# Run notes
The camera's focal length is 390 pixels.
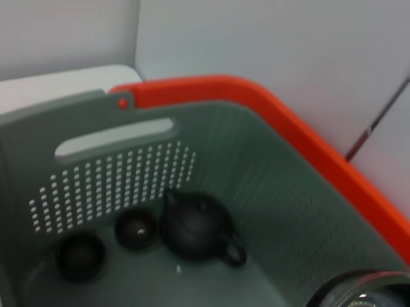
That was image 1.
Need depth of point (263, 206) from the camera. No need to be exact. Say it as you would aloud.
Forty centimetres

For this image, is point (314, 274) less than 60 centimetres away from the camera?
Yep

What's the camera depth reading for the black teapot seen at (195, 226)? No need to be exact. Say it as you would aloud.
Forty-one centimetres

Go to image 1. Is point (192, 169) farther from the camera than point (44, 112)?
Yep

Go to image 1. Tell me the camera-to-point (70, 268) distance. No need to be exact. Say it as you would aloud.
Thirty-eight centimetres

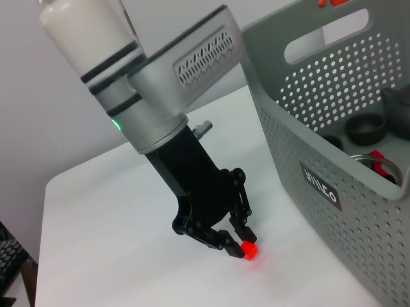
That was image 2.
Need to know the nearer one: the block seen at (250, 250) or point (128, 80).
Point (128, 80)

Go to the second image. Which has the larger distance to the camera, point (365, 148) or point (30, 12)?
Point (30, 12)

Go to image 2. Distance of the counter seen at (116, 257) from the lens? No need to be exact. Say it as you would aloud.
Forty-nine centimetres

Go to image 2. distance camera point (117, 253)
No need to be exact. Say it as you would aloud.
Fifty centimetres

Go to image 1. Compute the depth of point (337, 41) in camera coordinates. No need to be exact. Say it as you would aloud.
Thirty-two centimetres

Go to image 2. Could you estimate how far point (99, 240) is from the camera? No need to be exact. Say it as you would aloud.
Fifty-three centimetres

